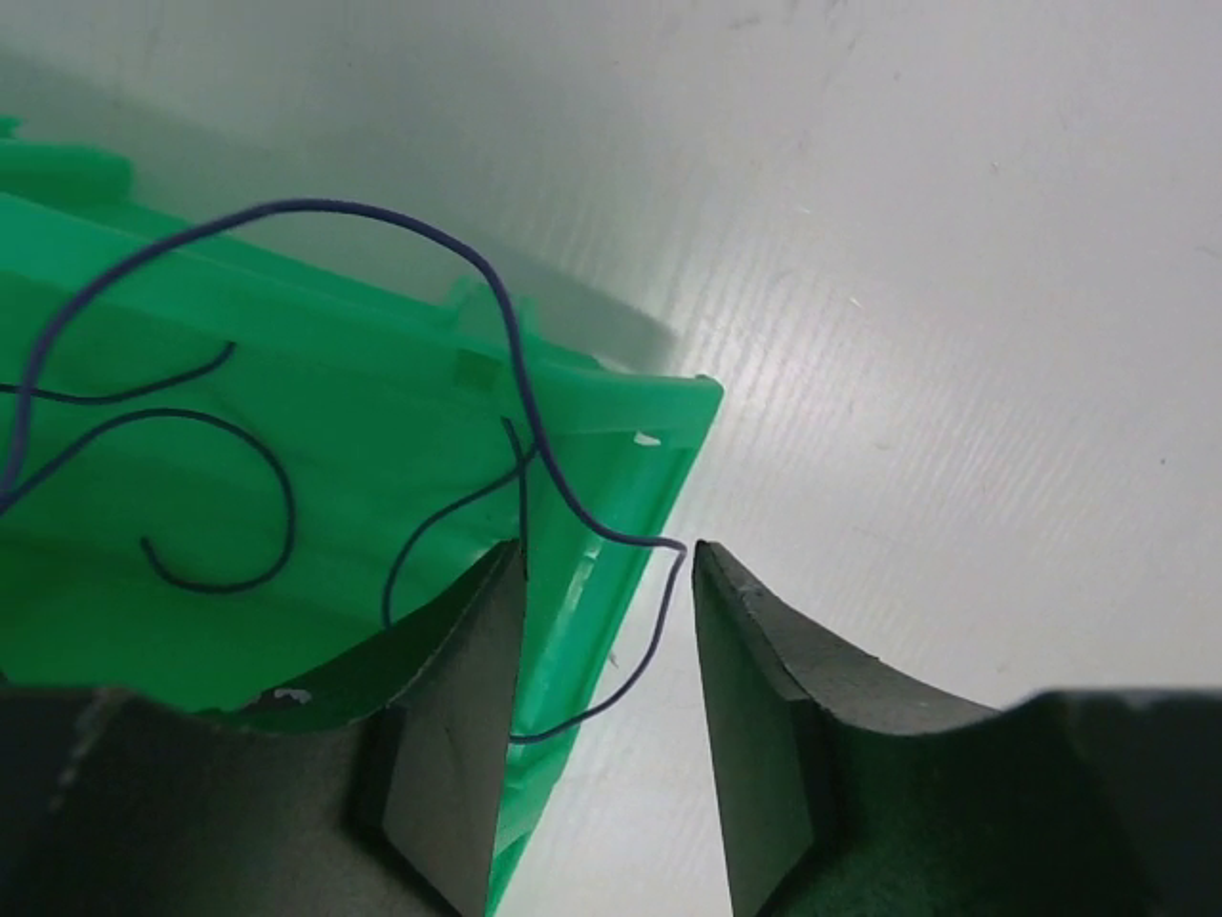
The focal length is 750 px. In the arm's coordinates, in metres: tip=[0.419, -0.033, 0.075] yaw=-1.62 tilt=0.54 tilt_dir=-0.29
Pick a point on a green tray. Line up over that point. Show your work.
Green tray: at (329, 396)
Spot straight below the gripper: (596, 516)
Gap right in the image ≈ -0.064 m
Gap up in the image ≈ 0.019 m
Image right, in the arm's axes = (cos(yaw), sin(yaw)) = (cos(-1.62), sin(-1.62)) = (-0.049, -0.999)
Image up, in the arm's axes = (-sin(yaw), cos(yaw)) = (0.999, -0.049)
Move = gap right × image right + gap up × image up = -0.064 × (-0.049, -0.999) + 0.019 × (0.999, -0.049) = (0.022, 0.063) m
Goal = tip + move = (0.419, -0.033) + (0.022, 0.063) = (0.441, 0.030) m
Length of the move = √(0.022² + 0.063²) = 0.067 m
Lined up before moving (within 0.02 m)? 0.067 ≥ 0.02, so no
